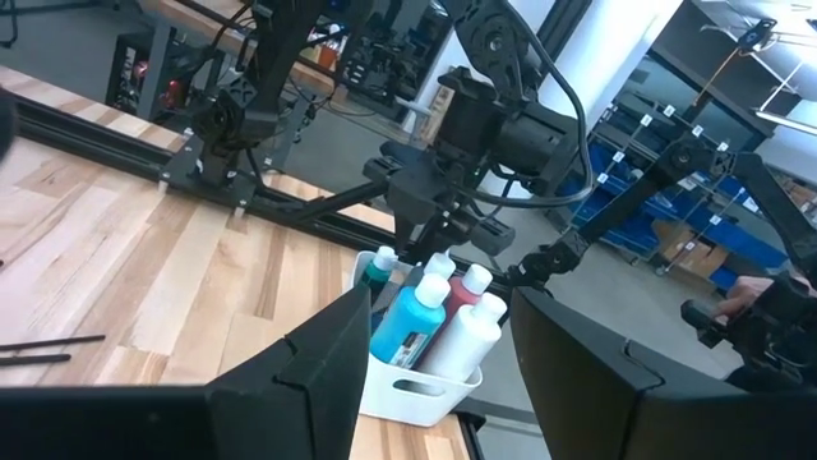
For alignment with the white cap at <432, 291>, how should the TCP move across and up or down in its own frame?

Right by 0.008 meters; down by 0.125 meters.

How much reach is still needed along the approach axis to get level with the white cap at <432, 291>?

Roughly 0.245 meters.

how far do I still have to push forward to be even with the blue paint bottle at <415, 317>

Roughly 0.234 meters.

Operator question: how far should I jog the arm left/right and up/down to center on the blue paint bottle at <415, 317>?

Left by 0.007 meters; down by 0.146 meters.

